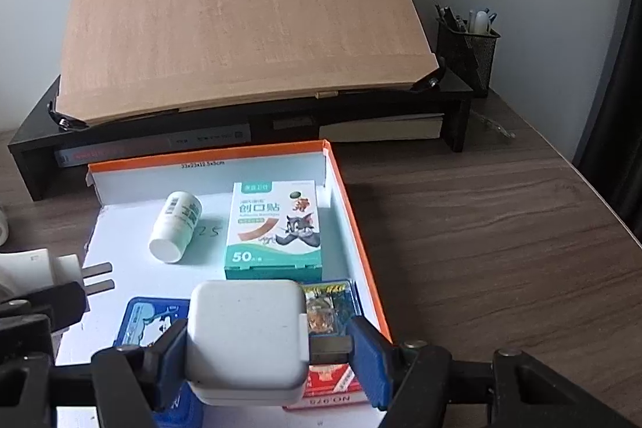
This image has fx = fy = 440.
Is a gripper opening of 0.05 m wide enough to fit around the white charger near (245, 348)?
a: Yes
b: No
a
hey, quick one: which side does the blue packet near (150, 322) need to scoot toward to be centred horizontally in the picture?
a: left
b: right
b
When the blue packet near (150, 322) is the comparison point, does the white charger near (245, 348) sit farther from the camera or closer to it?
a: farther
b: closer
b
